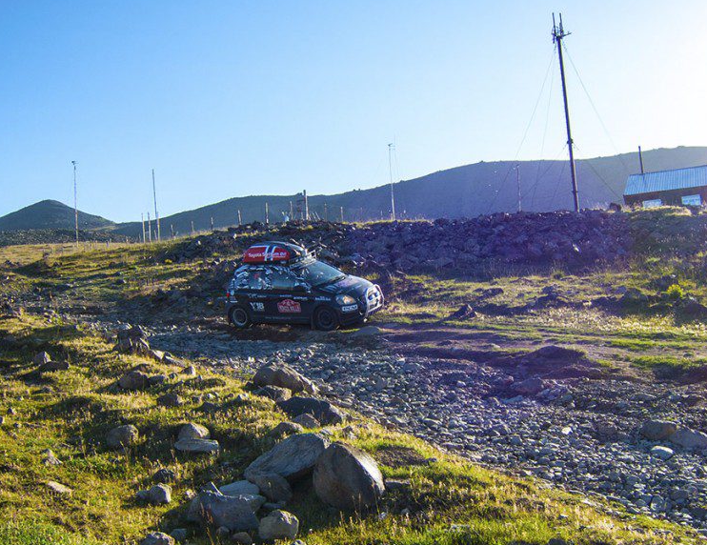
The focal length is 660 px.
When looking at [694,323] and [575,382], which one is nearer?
[575,382]

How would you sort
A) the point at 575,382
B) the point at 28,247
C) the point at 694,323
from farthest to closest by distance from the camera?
the point at 28,247, the point at 694,323, the point at 575,382

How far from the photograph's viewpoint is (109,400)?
11.3 metres

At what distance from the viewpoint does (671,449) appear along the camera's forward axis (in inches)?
366

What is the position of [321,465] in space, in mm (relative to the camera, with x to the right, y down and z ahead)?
(-355, 2202, 7606)

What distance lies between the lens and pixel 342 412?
1118cm

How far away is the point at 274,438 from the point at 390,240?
87.3 ft

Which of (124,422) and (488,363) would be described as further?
(488,363)

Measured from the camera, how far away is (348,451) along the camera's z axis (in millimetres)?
7548

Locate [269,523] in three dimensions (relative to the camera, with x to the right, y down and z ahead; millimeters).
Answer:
(-841, 2534, 6769)

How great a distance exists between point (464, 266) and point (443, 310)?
865 cm

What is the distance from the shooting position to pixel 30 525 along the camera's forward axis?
674cm

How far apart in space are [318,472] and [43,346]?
10.5 metres

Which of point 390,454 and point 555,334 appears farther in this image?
point 555,334

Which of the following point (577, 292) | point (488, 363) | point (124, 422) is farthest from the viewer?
point (577, 292)

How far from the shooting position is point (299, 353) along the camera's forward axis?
17832mm

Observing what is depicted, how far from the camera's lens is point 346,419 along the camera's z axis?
1077 centimetres

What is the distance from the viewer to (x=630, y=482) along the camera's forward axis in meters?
8.31

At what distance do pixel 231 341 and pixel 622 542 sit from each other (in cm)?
1579

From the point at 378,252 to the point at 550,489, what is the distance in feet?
85.0

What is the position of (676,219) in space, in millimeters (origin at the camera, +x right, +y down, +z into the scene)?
(15958, -2609, 31675)

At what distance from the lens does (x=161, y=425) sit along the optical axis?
10.1 meters

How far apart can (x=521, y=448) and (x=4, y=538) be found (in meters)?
6.69
